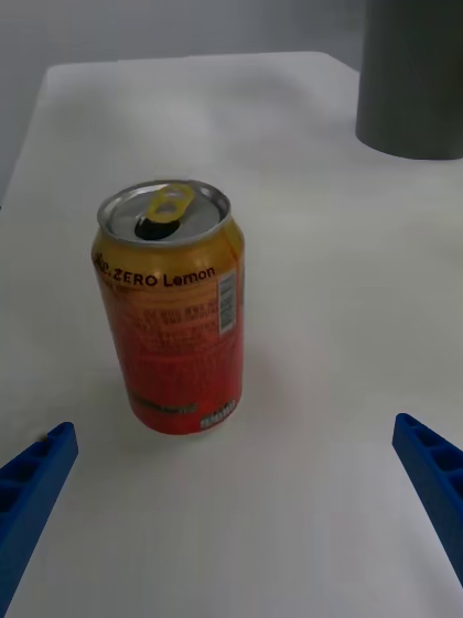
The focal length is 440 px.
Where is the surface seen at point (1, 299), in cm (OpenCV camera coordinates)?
(-17.1, -0.7, 32.2)

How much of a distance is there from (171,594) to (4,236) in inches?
13.19

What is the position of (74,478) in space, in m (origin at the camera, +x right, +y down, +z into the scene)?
(-0.077, 0.083, 0.213)

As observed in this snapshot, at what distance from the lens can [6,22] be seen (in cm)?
145.5

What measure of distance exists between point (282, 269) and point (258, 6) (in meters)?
1.606

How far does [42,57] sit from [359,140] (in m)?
1.452

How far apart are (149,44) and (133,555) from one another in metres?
1.777

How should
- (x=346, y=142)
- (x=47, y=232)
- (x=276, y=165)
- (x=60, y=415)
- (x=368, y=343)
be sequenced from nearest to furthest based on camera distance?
(x=60, y=415), (x=368, y=343), (x=47, y=232), (x=276, y=165), (x=346, y=142)

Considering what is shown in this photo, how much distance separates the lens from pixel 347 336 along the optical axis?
295 millimetres

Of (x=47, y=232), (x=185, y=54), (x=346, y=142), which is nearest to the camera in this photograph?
(x=47, y=232)

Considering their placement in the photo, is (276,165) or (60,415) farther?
(276,165)

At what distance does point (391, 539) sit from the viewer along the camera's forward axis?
0.193 m

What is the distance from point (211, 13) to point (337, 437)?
1.739m

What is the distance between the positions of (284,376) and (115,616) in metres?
0.148

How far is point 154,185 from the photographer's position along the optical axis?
190 mm

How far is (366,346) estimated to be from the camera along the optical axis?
0.946 feet

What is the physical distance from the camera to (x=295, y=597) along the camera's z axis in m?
0.175

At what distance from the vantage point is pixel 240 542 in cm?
19.1

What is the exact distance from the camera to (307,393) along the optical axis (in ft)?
0.841

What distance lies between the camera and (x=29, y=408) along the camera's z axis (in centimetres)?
24.5

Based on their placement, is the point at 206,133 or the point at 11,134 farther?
the point at 11,134

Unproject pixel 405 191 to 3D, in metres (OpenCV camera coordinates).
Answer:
(0.190, -0.129, 0.469)

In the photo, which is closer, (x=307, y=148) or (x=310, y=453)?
(x=310, y=453)
